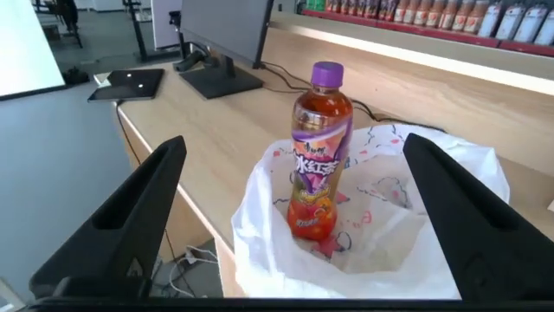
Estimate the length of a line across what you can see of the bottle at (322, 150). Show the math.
True size ≈ 4.3 cm
Endpoints: (294, 149), (347, 152)
Size in pixels = sqrt((347 - 294)^2 + (152 - 149)^2) = 53 px
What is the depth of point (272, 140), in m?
0.51
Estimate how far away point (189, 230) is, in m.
1.33
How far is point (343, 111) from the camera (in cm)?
20.6
